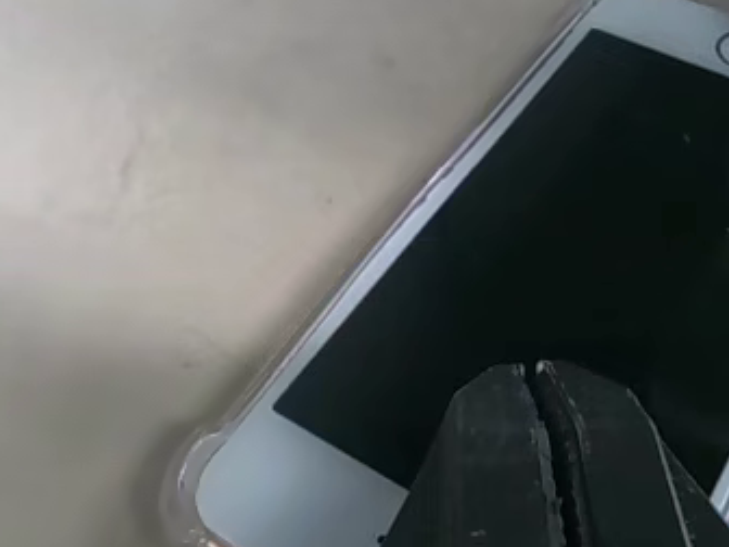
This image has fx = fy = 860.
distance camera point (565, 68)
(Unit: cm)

Looks like 14.7 cm.

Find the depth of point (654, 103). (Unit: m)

I'd estimate 0.140 m.

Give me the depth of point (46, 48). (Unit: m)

Somewhere near 0.149 m.

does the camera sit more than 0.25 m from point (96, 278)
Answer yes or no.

no

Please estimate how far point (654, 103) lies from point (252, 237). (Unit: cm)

Best guess: 6.9 cm.

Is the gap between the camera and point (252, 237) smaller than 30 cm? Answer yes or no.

yes

